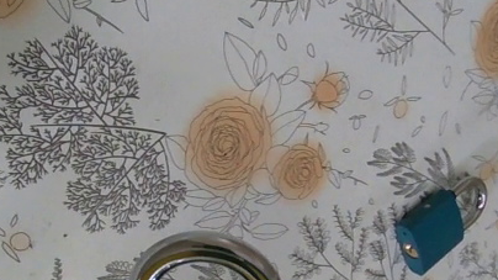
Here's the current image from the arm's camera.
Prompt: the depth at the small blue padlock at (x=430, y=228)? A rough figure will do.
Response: about 0.26 metres

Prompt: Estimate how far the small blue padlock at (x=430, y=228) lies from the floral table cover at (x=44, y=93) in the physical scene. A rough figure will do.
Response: about 0.21 metres

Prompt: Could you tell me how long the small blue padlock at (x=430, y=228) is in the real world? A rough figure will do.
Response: about 0.06 metres

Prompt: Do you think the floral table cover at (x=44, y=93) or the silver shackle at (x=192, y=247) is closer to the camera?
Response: the silver shackle

